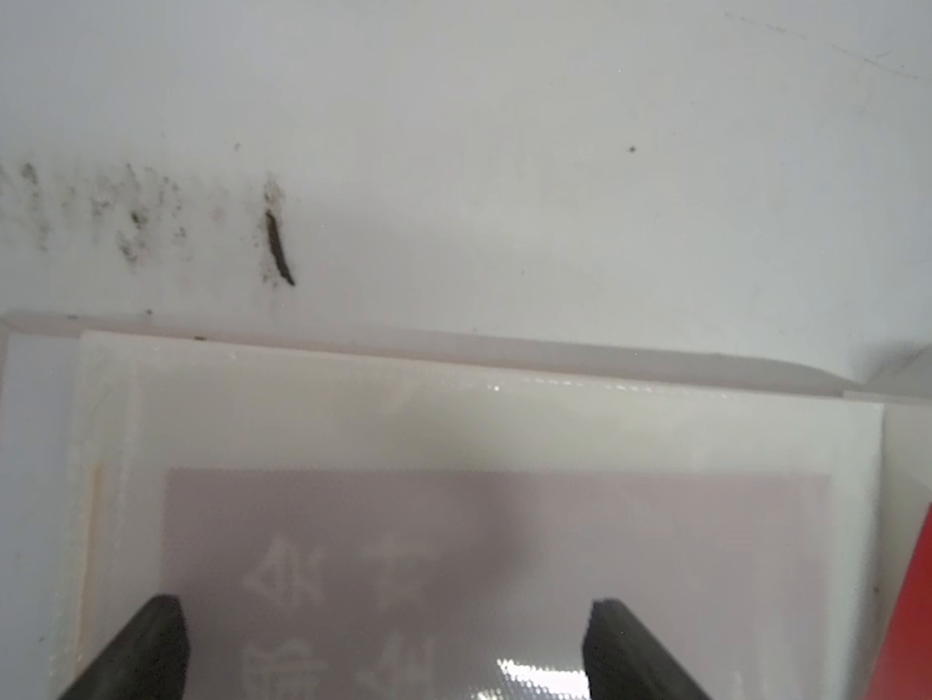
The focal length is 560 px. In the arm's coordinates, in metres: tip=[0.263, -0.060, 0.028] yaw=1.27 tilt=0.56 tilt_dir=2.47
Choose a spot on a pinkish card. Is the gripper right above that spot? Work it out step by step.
Pinkish card: pixel (492, 567)
Spot straight below the gripper: (383, 596)
Error right in the picture ~ 0.023 m
Error up in the picture ~ 0.004 m
Picture right, in the arm's axes = (cos(yaw), sin(yaw)) = (cos(1.27), sin(1.27)) = (0.296, 0.955)
Picture up, in the arm's axes = (-sin(yaw), cos(yaw)) = (-0.955, 0.296)
Move = error right * picture right + error up * picture up = 0.023 * (0.296, 0.955) + 0.004 * (-0.955, 0.296) = (0.003, 0.023) m
Target = tip + move = (0.263, -0.060) + (0.003, 0.023) = (0.266, -0.037) m
Length of the move = sqrt(0.003**2 + 0.023**2) = 0.023 m
Lined up (within 0.02 m)? 0.023 >= 0.02, so no
